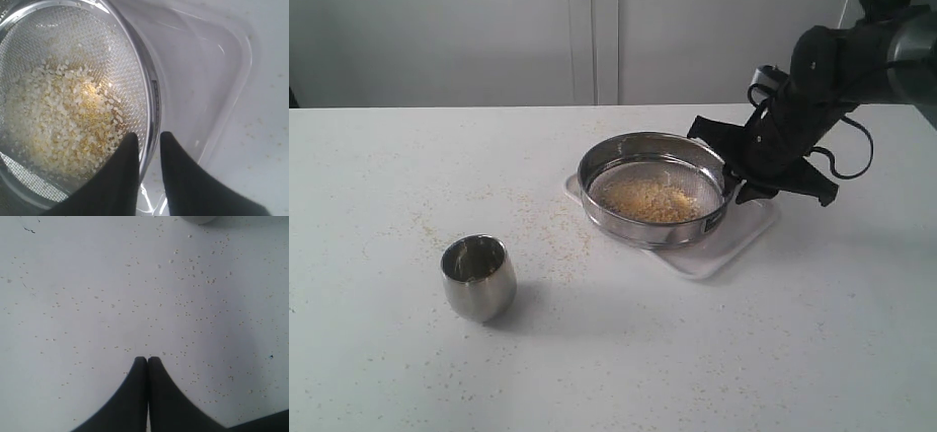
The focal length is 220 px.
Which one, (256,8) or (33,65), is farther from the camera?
(33,65)

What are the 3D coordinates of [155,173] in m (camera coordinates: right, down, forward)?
(0.009, 0.060, 0.179)

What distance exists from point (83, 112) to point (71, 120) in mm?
13

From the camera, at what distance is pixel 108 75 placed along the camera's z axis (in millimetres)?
179

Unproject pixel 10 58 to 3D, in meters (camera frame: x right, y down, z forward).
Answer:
(-0.121, -0.036, 0.204)

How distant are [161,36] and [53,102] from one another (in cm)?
10.6

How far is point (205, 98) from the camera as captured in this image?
0.537ft

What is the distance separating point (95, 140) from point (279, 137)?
13.5cm

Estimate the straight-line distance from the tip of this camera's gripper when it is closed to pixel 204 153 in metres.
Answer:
0.066

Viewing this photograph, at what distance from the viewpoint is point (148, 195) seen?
0.596 feet

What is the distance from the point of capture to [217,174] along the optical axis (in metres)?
0.165

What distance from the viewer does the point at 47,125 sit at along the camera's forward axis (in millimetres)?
196

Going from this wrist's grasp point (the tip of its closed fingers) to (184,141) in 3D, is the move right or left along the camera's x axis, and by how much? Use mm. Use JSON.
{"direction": "right", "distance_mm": 32}

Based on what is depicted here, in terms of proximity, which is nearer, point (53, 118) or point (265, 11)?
point (265, 11)

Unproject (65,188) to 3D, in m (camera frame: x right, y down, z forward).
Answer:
(-0.069, 0.080, 0.198)

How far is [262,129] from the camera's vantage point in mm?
154

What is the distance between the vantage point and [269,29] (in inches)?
5.92

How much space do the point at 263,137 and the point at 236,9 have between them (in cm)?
9.1

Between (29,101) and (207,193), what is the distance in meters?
0.181

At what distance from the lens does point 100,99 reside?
0.591ft

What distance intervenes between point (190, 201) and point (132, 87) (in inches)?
4.49

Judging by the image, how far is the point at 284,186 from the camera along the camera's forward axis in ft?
0.499

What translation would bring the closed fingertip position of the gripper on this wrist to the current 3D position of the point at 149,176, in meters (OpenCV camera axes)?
(0.005, 0.032, 0.060)

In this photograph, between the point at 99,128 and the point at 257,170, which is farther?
the point at 99,128

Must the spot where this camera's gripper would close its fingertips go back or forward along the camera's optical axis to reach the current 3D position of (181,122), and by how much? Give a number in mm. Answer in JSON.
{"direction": "forward", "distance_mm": 50}
